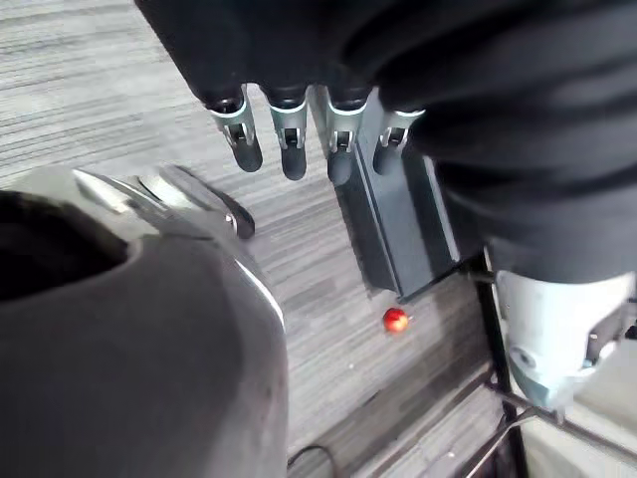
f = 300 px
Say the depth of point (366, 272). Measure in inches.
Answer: roughly 28.5 inches
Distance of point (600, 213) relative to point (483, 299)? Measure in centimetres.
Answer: roughly 93.4 centimetres
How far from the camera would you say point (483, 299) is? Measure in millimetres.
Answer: roughly 889 millimetres
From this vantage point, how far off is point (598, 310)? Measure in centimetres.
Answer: roughly 7.9 centimetres
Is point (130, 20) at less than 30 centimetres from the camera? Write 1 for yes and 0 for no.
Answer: 0
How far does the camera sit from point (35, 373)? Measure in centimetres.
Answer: roughly 7.5 centimetres
